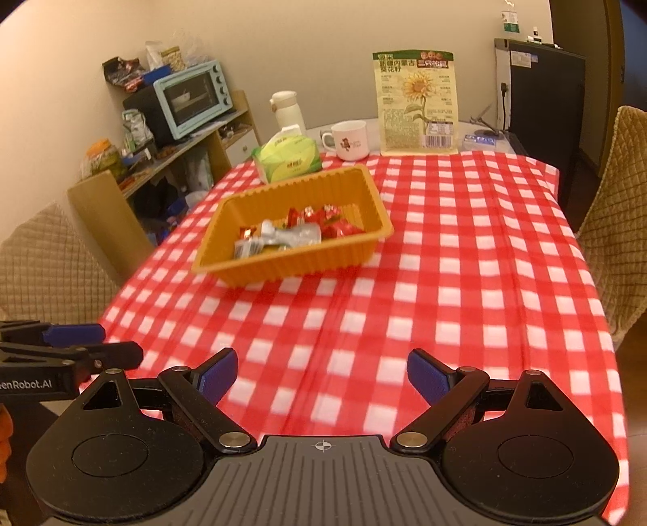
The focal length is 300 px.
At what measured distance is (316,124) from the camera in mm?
1380

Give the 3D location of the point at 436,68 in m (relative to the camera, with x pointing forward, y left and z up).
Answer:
(0.540, -0.263, 0.489)

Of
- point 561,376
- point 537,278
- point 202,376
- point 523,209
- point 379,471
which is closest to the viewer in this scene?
point 379,471

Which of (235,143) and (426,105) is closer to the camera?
(426,105)

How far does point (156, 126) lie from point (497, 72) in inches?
57.75

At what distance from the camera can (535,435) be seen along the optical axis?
5.0cm

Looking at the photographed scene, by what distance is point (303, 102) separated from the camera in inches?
51.55

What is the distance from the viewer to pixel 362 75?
1.124 metres

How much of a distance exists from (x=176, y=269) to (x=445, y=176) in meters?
0.561

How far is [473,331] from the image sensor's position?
0.310 meters

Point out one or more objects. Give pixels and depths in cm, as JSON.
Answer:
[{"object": "white mug", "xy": [350, 140], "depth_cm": 63.7}, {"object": "orange plastic tray", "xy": [227, 265], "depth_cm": 38.0}, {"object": "green tissue box", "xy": [289, 160], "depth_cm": 62.1}, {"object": "tall sunflower-seed bag", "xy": [419, 105], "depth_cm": 59.4}]

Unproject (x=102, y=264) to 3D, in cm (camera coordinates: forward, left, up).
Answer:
(109.9, 99.6, 7.1)

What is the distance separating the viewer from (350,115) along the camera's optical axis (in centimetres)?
128.9

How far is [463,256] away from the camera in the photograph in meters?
0.394

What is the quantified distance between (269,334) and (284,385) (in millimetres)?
76

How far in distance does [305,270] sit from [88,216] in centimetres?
109.5

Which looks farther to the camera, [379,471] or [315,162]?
[315,162]

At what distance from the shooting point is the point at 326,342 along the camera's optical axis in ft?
1.119
